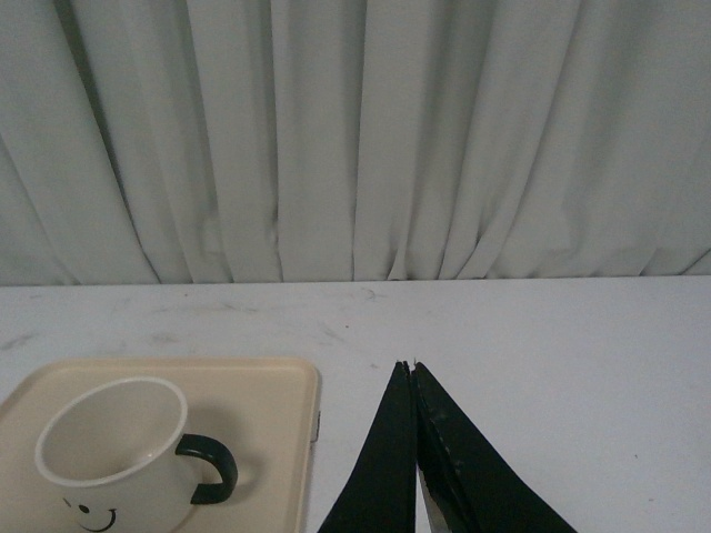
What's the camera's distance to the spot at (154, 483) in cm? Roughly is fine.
29 cm.
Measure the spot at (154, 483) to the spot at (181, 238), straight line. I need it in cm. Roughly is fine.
35 cm.
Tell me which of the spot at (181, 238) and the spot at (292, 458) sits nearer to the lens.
The spot at (292, 458).
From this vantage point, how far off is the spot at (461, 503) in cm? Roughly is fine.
7 cm.
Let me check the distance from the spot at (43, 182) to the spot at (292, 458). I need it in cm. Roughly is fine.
44 cm.
